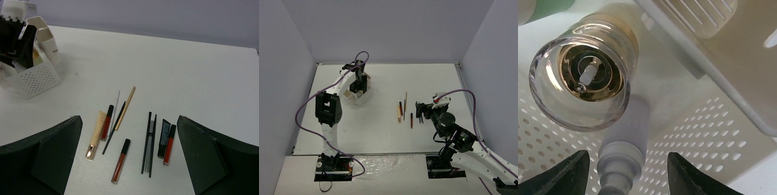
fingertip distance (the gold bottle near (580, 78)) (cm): 7
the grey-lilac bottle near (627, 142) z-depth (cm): 15
